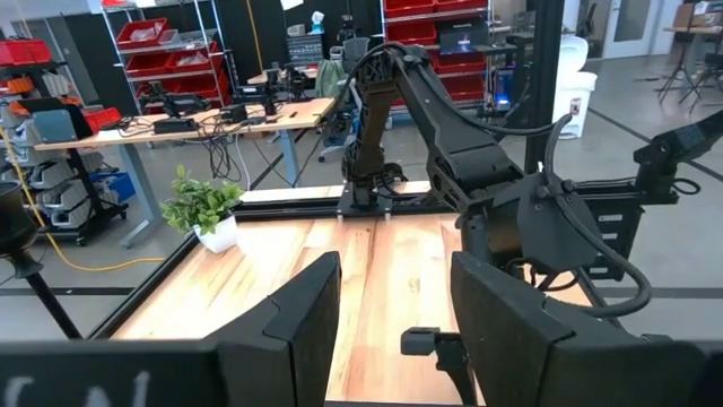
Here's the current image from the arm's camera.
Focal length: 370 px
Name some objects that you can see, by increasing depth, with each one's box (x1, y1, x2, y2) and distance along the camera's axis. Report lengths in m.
1. wooden desk: [113, 187, 461, 404], 0.639 m
2. green potted plant: [160, 165, 243, 253], 0.709 m
3. wooden desk: [35, 98, 333, 248], 2.248 m
4. red plastic bin: [84, 107, 122, 135], 2.406 m
5. white trash can: [552, 36, 598, 139], 3.495 m
6. black computer monitor: [437, 18, 489, 55], 4.191 m
7. red plastic bin: [387, 21, 437, 45], 4.382 m
8. red plastic bin: [435, 53, 486, 76], 4.386 m
9. red plastic bin: [442, 75, 485, 101], 4.473 m
10. red plastic bin: [116, 18, 169, 50], 4.536 m
11. metal shelving rack: [102, 0, 239, 114], 4.558 m
12. red plastic bin: [166, 42, 223, 73], 4.578 m
13. red plastic bin: [127, 53, 172, 77], 4.641 m
14. red plastic bin: [175, 72, 229, 98], 4.691 m

